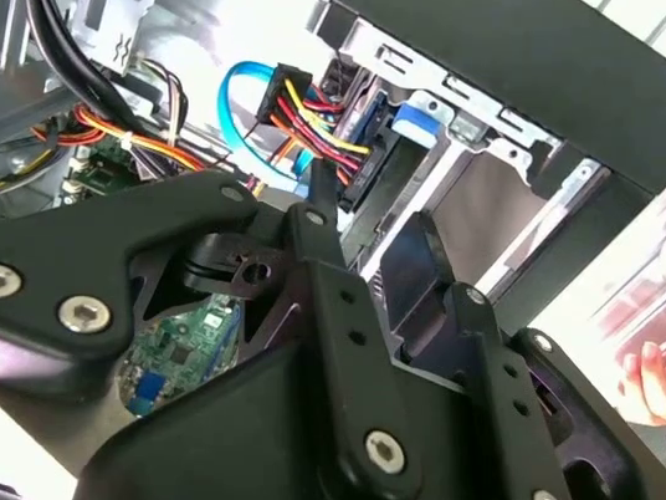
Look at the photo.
Could you tell me how far apart the point at <87, 75> and the point at <588, 131> really are? Roughly is fine. Tell me briefly.
Answer: approx 213 mm
Estimate the camera's range to the point at <588, 131>. Roughly is fine. Tell me briefly.
Answer: Approximately 160 mm.
what is distance of the point at <613, 383> to the camera
Roughly is fine. Tell me briefly.
Answer: Close to 453 mm.
What's the distance to the point at <221, 246> from the camera position? Roughly is fine. Tell me briefly.
Answer: About 109 mm.
Camera distance of the point at <600, 24>? Roughly is fine. Tell me briefly.
Answer: 144 mm, roughly.
Is the point at <87, 75> nearer the camera than the point at <136, 371> is?
Answer: yes
Give me the depth of the point at <400, 301>. Roughly is fine. Tell me briefly.
Answer: Roughly 137 mm.
